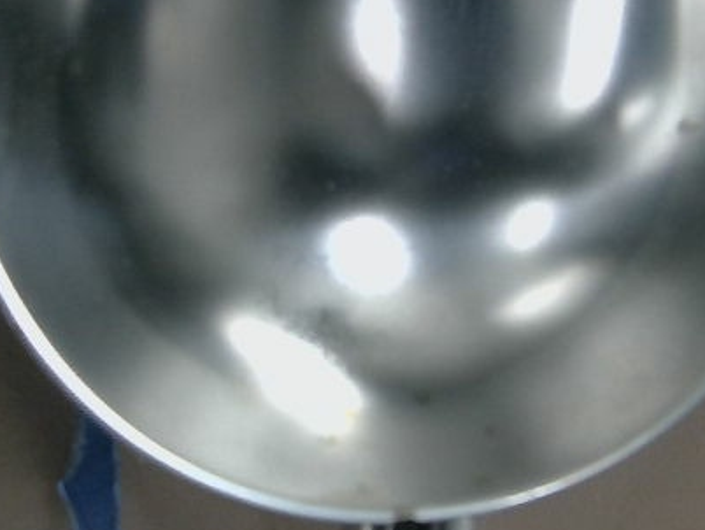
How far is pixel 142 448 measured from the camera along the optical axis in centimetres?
9.2

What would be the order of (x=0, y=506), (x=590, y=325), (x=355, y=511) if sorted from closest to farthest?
(x=355, y=511)
(x=590, y=325)
(x=0, y=506)

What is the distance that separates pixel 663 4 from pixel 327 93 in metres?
0.051

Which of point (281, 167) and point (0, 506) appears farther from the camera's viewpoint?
point (0, 506)

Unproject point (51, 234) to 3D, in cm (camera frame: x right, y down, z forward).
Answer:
(-3.8, -0.4, 10.0)

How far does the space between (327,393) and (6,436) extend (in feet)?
0.202

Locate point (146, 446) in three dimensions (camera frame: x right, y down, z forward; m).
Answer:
(-0.023, 0.021, 0.092)

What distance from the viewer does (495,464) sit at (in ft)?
0.334

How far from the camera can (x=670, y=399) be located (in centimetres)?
10.9

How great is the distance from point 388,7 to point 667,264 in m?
0.054

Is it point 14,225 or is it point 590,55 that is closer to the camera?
point 14,225

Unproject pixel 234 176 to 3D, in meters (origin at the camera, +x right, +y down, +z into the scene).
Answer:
(-0.017, -0.013, 0.114)

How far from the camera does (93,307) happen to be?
10.0 centimetres

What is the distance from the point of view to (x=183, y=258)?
109mm

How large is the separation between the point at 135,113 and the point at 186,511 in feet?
0.245

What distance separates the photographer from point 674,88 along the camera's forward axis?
120mm

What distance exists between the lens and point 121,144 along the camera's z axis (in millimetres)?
108

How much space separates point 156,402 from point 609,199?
7.0 cm

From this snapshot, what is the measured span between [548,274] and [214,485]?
56 millimetres

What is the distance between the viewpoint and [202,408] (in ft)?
0.326

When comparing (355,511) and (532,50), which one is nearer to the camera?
(355,511)

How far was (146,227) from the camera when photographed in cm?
10.8

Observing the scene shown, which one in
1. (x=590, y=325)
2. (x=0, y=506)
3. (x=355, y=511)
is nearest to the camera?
(x=355, y=511)
